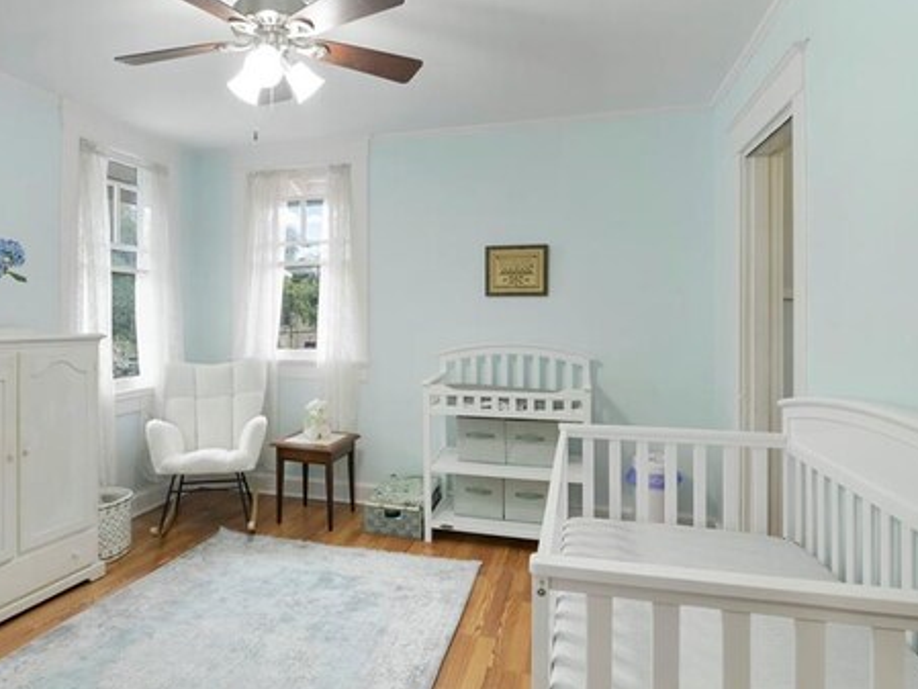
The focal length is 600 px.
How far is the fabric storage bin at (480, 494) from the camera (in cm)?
333.0
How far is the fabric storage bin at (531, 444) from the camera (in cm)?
322.1
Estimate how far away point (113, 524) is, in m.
3.096
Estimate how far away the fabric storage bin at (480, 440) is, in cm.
330.3
